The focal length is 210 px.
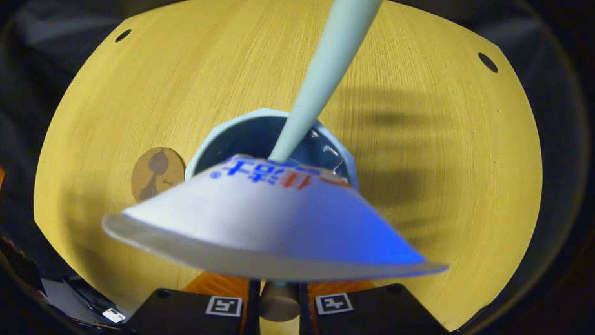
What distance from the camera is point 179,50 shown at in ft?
0.759

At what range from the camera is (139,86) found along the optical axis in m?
0.218

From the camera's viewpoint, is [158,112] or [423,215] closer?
[423,215]

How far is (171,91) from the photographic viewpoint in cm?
21.3

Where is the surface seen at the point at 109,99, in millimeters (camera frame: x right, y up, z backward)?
(-307, 122, -215)

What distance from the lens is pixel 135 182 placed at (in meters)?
0.187

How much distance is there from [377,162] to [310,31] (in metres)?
0.219

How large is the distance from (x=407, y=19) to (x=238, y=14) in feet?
1.008

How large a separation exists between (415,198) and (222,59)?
0.290m

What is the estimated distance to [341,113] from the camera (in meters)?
0.199

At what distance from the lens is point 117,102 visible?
0.213m

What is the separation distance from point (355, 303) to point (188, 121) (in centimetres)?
23.4

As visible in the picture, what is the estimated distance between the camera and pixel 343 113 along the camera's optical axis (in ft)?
0.652

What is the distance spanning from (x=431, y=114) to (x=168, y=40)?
1.370ft

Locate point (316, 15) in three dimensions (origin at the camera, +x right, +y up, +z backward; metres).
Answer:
(0.038, 0.264, -0.239)

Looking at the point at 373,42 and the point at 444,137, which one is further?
the point at 373,42

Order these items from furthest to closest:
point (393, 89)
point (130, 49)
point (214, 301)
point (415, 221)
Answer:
point (130, 49), point (393, 89), point (415, 221), point (214, 301)

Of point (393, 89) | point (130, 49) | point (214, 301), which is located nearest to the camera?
point (214, 301)

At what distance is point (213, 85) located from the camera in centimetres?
21.2

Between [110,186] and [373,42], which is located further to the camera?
[373,42]

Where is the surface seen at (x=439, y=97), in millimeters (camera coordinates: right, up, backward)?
(182, 94, -201)

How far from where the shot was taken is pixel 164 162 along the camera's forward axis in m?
0.192

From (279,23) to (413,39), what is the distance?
21.3 cm
